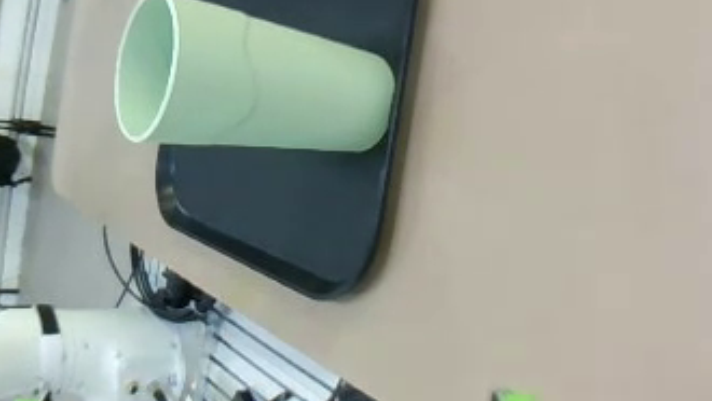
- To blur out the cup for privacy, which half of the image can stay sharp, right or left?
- Right
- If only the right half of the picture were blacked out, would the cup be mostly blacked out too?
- No
